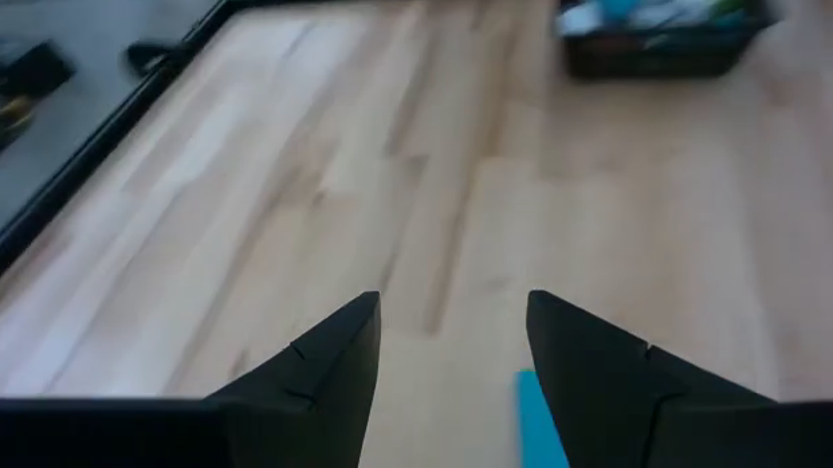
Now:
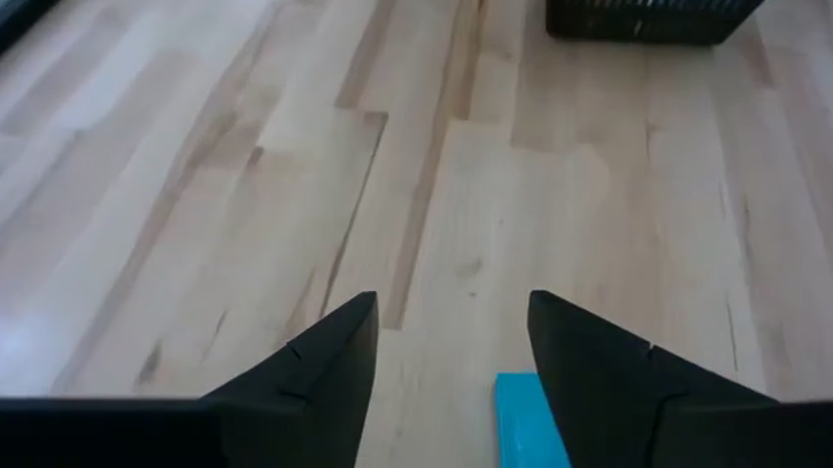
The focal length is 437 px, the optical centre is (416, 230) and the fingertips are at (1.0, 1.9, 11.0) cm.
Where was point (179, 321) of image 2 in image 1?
[258, 333]
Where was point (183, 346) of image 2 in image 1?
[261, 354]
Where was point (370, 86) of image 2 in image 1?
[412, 135]
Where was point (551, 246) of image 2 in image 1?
[570, 261]
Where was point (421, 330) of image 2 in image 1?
[453, 338]
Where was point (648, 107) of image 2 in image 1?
[661, 135]
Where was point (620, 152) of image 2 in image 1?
[634, 176]
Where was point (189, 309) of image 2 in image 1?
[267, 323]
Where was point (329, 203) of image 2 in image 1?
[378, 234]
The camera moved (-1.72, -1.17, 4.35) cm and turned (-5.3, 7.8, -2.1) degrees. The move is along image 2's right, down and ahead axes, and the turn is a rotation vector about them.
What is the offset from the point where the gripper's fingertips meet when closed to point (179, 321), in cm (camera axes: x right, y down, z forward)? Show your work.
In image 1: (258, 333)
Lens distortion: small
Corrected for the turn = (258, 333) rotated by (5.3, -7.8, 2.1) degrees = (187, 289)
Shift in y = 289 - 321 = -32 px
Pixels from centre = 289 - 230 = 59 px
Depth = (focal length · move down - pixels from centre · move ahead) / shift = (437 · (-1.17) - 59 · 4.35) / (-32) = (-511.29 - 256.65) / (-32) = -767.94 / (-32) = 24.0 cm
Right of the camera ≈ -13.2 cm
Down from the camera ≈ 5.0 cm
From the fingertips = (right, down, depth) - fingertips = (-13.2, 5.0, 24.0) - (1.0, 1.9, 11.0) = (-14.2, 3.1, 13.0) cm
Between the fingers? no
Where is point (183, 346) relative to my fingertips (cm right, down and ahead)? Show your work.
In image 1: (261, 354)
Lens distortion: small
Corrected for the turn = (261, 354) rotated by (5.3, -7.8, 2.1) degrees = (190, 310)
Shift in y = 310 - 346 = -36 px
Pixels from centre = 310 - 230 = 80 px
Depth = (focal length · move down - pixels from centre · move ahead) / shift = (437 · (-1.17) - 80 · 4.35) / (-36) = (-511.29 - 348) / (-36) = -859.29 / (-36) = 23.9 cm
Right of the camera ≈ -12.9 cm
Down from the camera ≈ 6.4 cm
From the fingertips = (right, down, depth) - fingertips = (-12.9, 6.4, 23.9) - (1.0, 1.9, 11.0) = (-13.9, 4.5, 12.9) cm
Between the fingers? no
